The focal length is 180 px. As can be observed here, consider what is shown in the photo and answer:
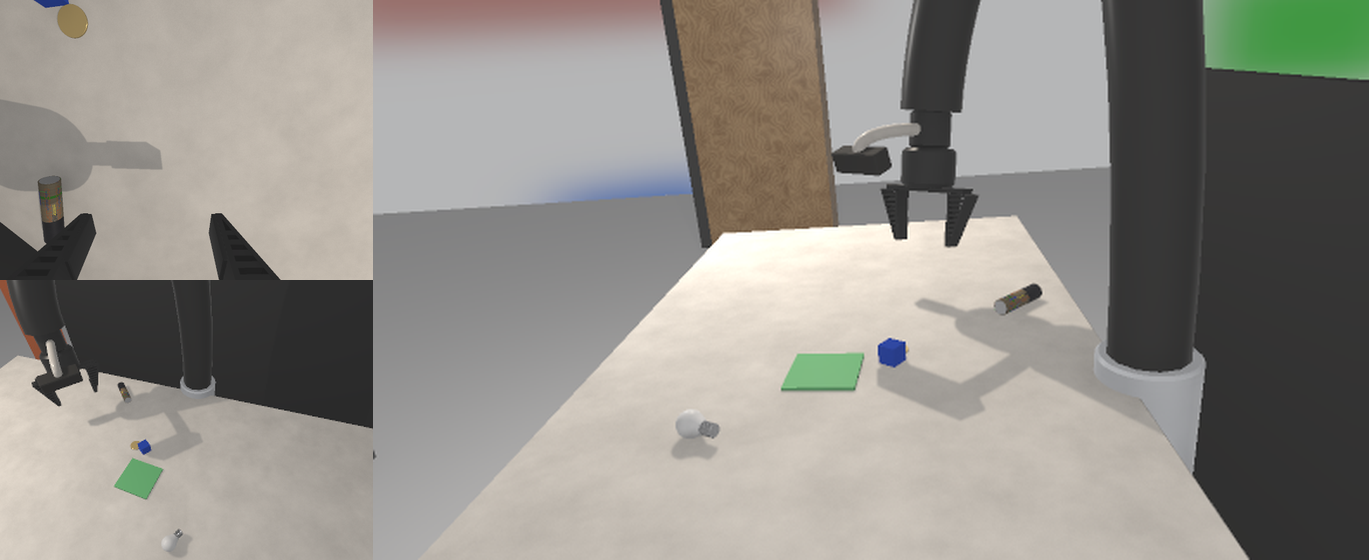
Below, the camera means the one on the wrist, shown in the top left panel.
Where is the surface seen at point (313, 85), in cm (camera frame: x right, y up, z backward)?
(10.6, 4.5, -16.4)

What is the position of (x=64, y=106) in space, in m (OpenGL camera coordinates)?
(-0.109, 0.029, -0.157)

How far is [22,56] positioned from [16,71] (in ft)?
0.046

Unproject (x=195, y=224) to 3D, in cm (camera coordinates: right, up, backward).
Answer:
(0.9, -8.8, -19.1)

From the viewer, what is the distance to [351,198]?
192 millimetres

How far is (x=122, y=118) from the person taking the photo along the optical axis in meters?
0.162

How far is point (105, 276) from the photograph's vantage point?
203mm

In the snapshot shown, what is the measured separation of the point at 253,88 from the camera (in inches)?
6.38

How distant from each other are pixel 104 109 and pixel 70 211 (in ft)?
0.374

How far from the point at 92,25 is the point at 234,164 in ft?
0.555

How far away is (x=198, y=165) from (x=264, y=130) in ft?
0.220

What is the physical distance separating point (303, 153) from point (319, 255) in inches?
4.81

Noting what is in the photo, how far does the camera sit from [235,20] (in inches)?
5.87

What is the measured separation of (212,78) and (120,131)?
94 mm

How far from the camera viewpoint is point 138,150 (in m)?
0.169

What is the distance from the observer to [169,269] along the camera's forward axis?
0.204m

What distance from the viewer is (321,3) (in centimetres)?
15.0

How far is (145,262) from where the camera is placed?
0.200 meters
